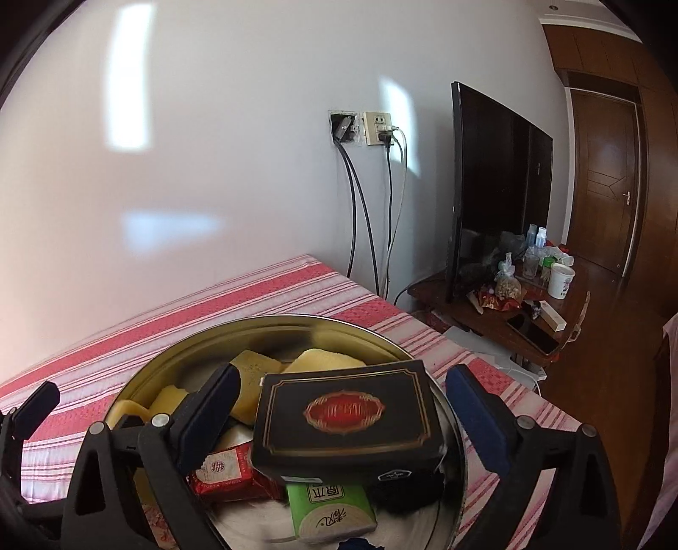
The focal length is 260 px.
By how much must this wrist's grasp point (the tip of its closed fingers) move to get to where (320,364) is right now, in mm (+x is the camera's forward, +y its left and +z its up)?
(86, 19, -25)

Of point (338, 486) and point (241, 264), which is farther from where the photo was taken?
point (241, 264)

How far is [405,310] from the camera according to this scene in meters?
0.824

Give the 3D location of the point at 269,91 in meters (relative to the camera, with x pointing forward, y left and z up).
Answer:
(0.367, 0.135, 0.377)

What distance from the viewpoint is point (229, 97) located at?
1.099ft

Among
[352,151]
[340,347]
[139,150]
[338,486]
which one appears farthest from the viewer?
[352,151]

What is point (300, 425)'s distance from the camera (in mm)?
113

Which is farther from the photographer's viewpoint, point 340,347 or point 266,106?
point 266,106

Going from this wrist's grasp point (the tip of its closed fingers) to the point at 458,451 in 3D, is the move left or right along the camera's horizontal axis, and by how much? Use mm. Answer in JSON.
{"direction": "right", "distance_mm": 64}

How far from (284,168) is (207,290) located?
0.905ft

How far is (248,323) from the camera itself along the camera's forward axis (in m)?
0.238

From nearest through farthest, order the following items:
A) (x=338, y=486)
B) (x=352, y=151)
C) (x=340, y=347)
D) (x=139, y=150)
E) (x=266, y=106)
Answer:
(x=338, y=486) → (x=340, y=347) → (x=139, y=150) → (x=266, y=106) → (x=352, y=151)

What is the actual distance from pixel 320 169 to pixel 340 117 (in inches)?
5.12

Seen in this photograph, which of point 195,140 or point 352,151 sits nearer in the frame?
point 195,140

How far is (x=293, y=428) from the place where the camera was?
11.2 centimetres

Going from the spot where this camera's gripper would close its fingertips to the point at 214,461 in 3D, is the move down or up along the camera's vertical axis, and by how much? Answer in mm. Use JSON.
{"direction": "down", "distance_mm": 85}

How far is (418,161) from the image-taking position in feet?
2.046

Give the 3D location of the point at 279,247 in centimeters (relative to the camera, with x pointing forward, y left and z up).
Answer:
(51.4, 12.6, 9.1)

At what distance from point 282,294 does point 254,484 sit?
30.1cm

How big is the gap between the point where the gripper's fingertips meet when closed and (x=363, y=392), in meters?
0.018

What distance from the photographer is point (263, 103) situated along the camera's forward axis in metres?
0.373

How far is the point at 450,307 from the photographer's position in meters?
0.667

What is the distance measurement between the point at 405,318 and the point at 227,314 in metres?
0.255

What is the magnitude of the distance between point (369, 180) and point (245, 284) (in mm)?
363

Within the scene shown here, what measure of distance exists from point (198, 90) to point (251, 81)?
3.94 inches

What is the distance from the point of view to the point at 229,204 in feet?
1.389

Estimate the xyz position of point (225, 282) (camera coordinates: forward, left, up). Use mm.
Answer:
(465, 222, 19)
